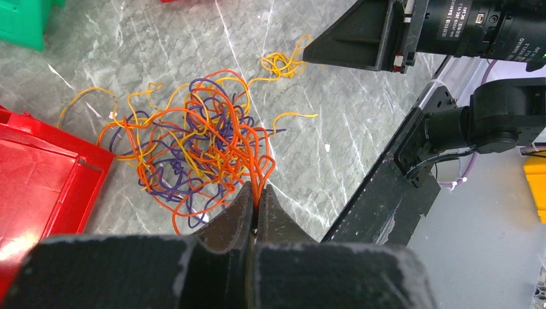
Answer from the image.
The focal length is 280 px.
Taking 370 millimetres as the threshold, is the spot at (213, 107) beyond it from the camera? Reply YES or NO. NO
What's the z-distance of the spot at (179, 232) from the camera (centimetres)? About 26.4 centimetres
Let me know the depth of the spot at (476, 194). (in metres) About 0.518 metres
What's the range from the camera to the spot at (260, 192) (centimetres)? About 12.7 centimetres
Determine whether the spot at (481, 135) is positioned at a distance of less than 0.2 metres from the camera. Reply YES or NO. NO
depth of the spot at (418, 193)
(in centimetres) About 43.2 centimetres
